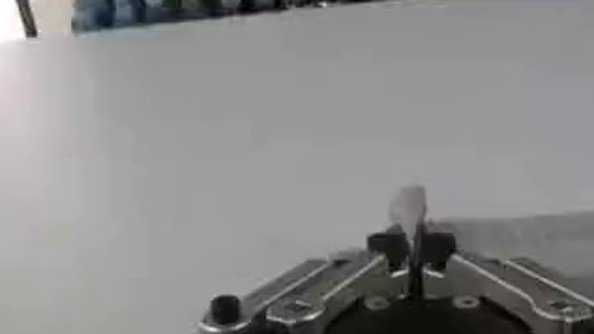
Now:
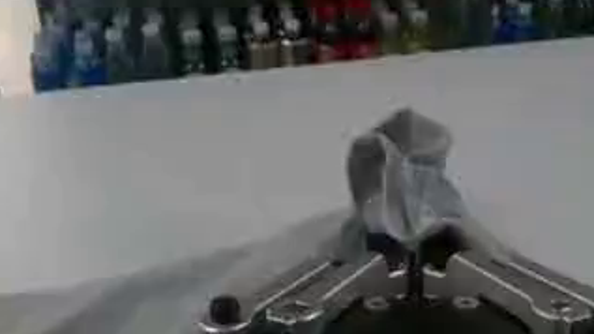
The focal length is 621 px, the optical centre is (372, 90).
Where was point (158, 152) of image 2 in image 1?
[248, 80]
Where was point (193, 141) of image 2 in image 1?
[281, 69]
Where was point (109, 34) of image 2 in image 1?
out of view
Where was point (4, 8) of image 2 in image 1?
out of view
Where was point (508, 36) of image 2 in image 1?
out of view
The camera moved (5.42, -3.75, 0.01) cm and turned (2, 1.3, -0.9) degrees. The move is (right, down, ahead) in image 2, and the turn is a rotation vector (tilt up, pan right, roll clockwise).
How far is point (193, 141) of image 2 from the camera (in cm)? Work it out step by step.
In image 1: (281, 69)
Lens distortion: small
Corrected for the turn = (281, 69) rotated by (-2, -1.3, 0.9) degrees = (267, 89)
Disparity in x = 267 - 193 = 74 px
Pixels from centre = 267 - 372 = -105 px
Depth = (focal length * move right - pixels from centre * move ahead) / disparity = (621 * 5.42 - (-105) * 0.01) / 74 = (3365.82 - (-1.05)) / 74 = 3366.87 / 74 = 45.5 cm
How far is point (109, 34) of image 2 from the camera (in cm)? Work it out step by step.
In image 1: out of view, so can't triangulate
Estimated depth ≈ 124.7 cm
